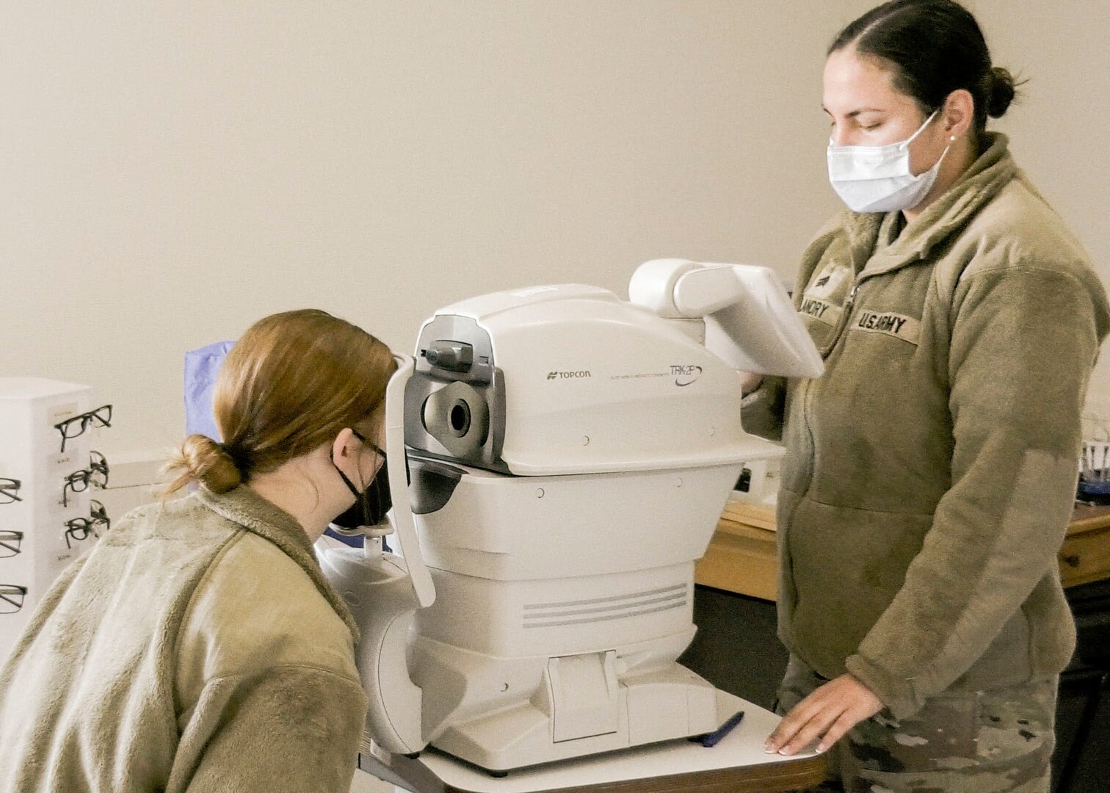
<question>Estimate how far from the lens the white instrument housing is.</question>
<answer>1.68 m</answer>
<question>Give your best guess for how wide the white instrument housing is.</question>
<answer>0.32 m</answer>
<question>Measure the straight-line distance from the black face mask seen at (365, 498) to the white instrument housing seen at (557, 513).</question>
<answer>0.19 m</answer>
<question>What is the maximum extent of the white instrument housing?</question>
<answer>0.51 m</answer>
